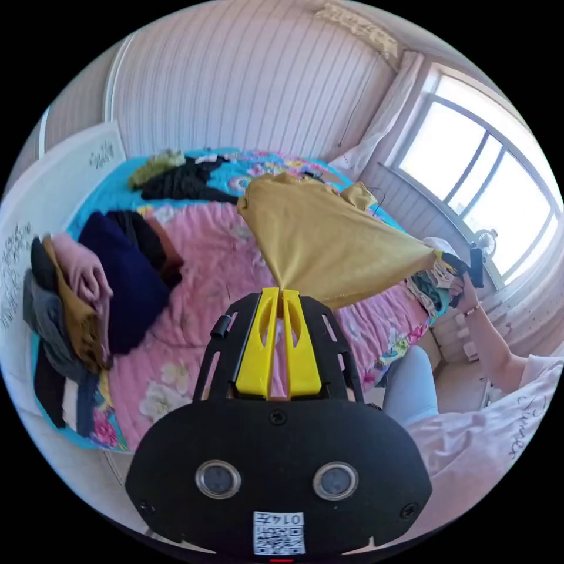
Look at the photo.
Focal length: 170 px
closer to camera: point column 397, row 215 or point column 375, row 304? point column 375, row 304
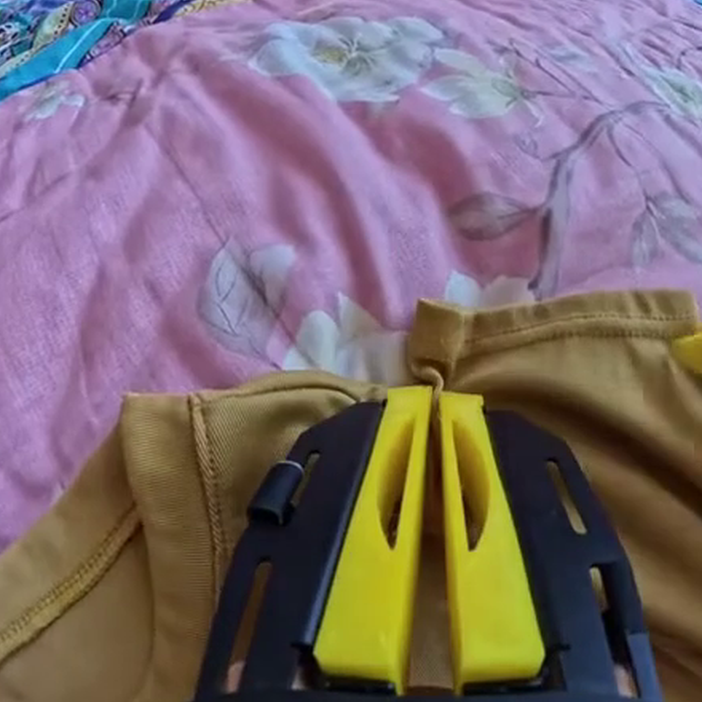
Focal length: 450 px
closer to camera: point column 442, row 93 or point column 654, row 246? point column 654, row 246
